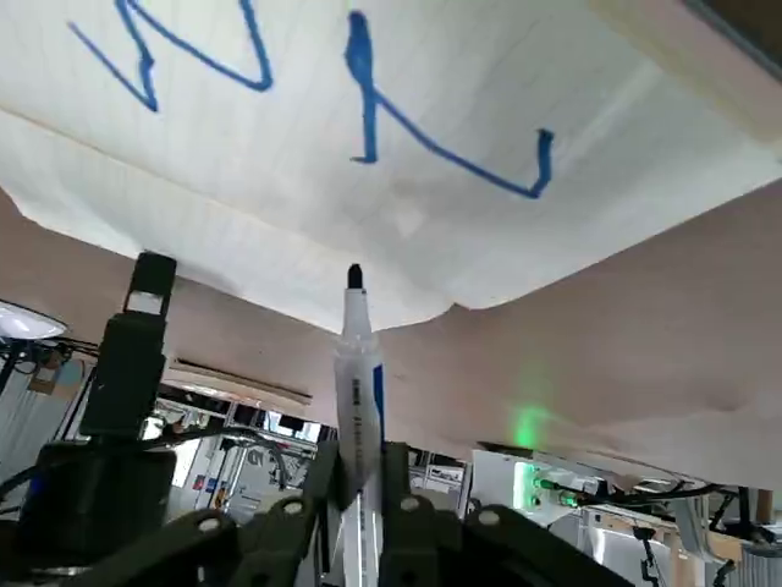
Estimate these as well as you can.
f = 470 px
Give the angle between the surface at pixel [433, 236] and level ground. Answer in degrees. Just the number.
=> 1
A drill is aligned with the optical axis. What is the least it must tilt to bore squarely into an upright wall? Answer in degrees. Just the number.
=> 21
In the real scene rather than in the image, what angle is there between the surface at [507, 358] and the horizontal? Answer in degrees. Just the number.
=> 0
